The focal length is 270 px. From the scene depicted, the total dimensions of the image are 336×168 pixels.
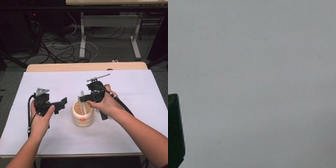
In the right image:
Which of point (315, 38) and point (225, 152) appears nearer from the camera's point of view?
point (225, 152)

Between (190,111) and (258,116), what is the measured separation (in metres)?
0.056

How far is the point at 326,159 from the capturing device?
0.700 feet

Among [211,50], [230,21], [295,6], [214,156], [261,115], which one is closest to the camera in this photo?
[214,156]

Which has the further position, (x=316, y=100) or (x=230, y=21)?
(x=230, y=21)

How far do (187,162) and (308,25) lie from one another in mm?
221

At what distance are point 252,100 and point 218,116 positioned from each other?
3.5 centimetres

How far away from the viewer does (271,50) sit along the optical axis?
0.964ft

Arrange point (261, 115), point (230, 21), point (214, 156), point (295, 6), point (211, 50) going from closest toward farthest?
point (214, 156) → point (261, 115) → point (211, 50) → point (230, 21) → point (295, 6)

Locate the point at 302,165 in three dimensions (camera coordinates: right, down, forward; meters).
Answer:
(0.040, 0.065, 0.208)

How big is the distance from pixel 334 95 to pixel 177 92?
0.482 feet

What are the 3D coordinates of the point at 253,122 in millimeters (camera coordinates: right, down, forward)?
(2, 33, 230)

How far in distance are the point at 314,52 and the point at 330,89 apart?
0.181 ft

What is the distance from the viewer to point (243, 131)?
22.3 centimetres

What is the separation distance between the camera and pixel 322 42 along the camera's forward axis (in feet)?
1.036

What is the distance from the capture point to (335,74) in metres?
0.283

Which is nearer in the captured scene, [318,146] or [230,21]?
[318,146]

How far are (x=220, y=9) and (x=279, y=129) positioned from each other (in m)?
0.171

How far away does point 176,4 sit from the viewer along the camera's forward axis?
0.321 metres

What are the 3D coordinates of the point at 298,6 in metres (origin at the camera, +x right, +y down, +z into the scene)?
(0.062, -0.102, 0.357)

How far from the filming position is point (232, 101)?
242 millimetres

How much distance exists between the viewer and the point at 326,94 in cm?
26.2

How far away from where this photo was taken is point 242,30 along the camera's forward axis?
1.013ft
